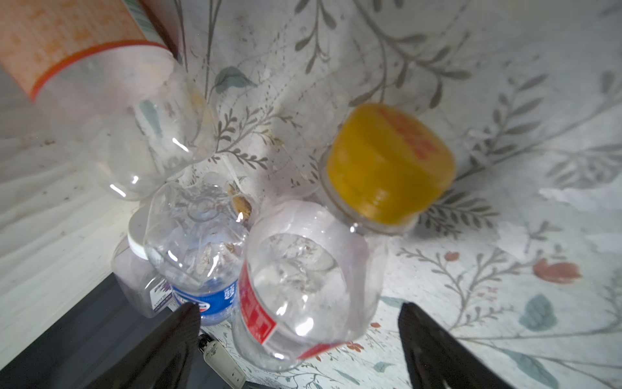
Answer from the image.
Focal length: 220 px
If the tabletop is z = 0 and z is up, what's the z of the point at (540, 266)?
Its height is 0.000 m.
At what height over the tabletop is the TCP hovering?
The drop is 0.049 m.
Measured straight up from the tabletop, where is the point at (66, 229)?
It's 0.071 m up.
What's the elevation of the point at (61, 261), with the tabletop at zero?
It's 0.083 m up.
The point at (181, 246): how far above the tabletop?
Its height is 0.051 m.
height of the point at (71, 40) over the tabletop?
Its height is 0.046 m.
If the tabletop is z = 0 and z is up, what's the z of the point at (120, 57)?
It's 0.036 m up.
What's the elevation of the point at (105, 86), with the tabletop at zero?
It's 0.043 m up.
